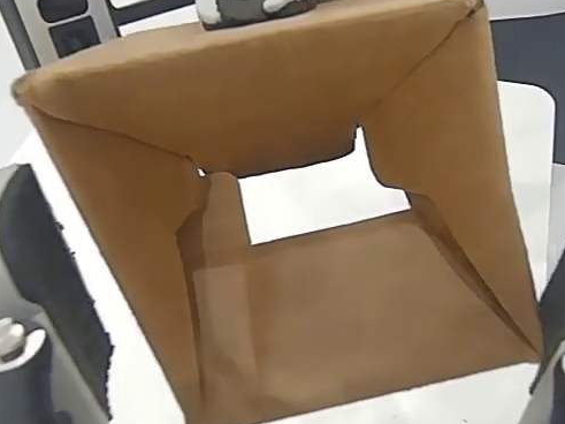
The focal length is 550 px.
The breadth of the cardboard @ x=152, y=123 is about 0.08 m.
